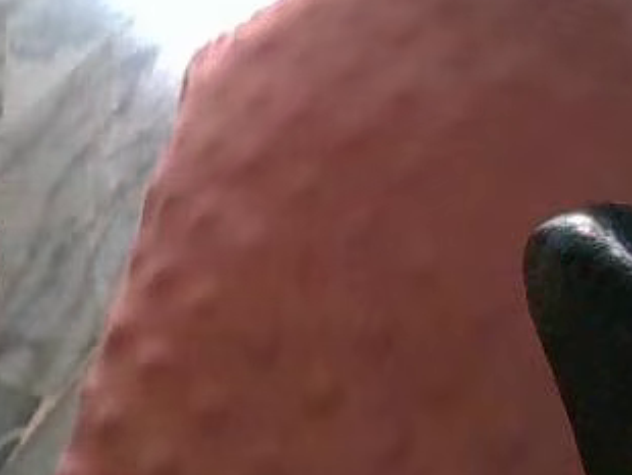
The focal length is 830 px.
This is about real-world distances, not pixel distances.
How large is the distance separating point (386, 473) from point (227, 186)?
8.0cm

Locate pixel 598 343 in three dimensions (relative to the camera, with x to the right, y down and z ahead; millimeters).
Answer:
(28, 11, 89)

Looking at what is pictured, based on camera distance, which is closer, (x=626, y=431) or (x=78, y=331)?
(x=626, y=431)

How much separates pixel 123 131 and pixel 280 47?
68.1cm

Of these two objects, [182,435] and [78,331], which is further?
[78,331]

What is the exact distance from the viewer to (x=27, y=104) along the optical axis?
95.5 centimetres

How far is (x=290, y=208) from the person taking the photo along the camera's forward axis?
7.75 inches

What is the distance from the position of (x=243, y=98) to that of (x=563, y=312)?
0.149 meters

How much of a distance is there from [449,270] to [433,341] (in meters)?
0.017

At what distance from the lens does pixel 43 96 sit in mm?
963

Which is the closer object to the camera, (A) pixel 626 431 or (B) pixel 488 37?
(A) pixel 626 431

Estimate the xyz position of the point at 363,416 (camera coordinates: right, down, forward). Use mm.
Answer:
(9, 36, 169)

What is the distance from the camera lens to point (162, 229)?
20.7 centimetres

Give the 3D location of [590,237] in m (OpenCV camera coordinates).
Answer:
(0.029, 0.000, 0.093)

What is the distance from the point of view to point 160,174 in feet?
0.749

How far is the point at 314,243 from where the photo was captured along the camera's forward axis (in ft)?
0.624

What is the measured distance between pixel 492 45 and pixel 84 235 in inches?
24.90

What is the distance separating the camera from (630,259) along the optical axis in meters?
0.085

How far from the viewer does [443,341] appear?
0.174 m

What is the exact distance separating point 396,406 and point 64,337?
1.975 ft

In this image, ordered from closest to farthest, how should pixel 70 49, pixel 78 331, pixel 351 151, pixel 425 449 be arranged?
pixel 425 449 < pixel 351 151 < pixel 78 331 < pixel 70 49

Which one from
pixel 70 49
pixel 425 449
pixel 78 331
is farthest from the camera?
pixel 70 49

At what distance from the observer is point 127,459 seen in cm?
17.5
